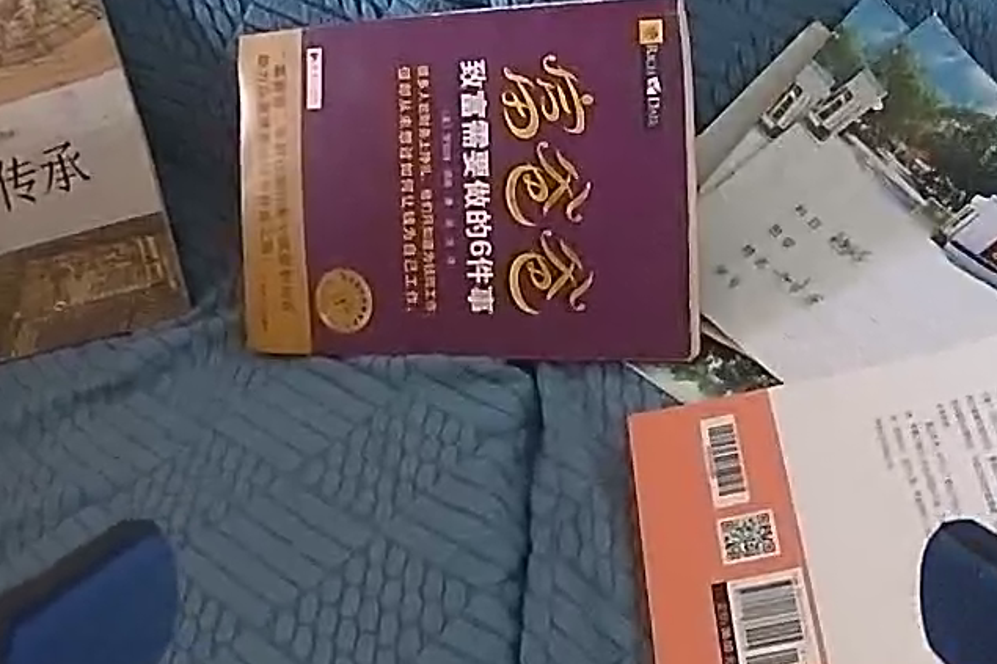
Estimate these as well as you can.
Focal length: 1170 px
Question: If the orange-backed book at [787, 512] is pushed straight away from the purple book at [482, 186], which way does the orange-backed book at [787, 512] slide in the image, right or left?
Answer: right

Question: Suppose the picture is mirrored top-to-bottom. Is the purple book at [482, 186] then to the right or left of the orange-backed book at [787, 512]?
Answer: left

